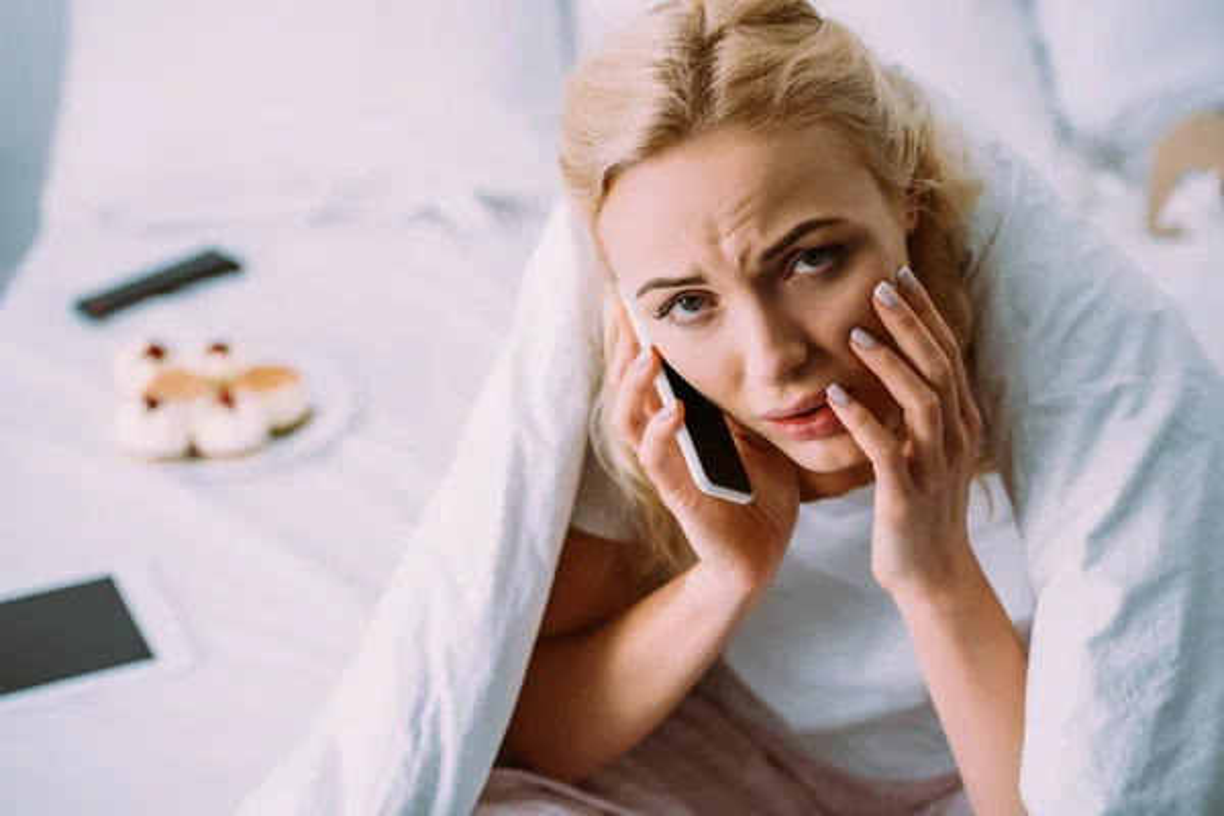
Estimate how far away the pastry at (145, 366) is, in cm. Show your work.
Endpoints: (116, 385), (162, 341)
Real size ≈ 7.2 cm
Size in the image = √((162 - 116)² + (385 - 341)²) = 64 px
Focal length ≈ 1390 px
Distance from the camera = focal length · real size / size in the image = 1390 · 7.2 / 64 = 156.4 cm
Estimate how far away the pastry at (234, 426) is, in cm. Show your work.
Endpoints: (189, 427), (270, 427)
Real size ≈ 8.8 cm
Size in the image = 270 - 189 = 81 px
Distance from the camera = focal length · real size / size in the image = 1390 · 8.8 / 81 = 151.0 cm
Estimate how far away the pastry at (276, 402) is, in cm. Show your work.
Endpoints: (234, 398), (311, 398)
Real size ≈ 8.7 cm
Size in the image = 311 - 234 = 77 px
Distance from the camera = focal length · real size / size in the image = 1390 · 8.7 / 77 = 157.1 cm
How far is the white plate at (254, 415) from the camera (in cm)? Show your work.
Endpoints: (117, 411), (351, 422)
Real size ≈ 25.9 cm
Size in the image = √((351 - 117)² + (422 - 411)²) = 234 px
Distance from the camera = focal length · real size / size in the image = 1390 · 25.9 / 234 = 153.9 cm
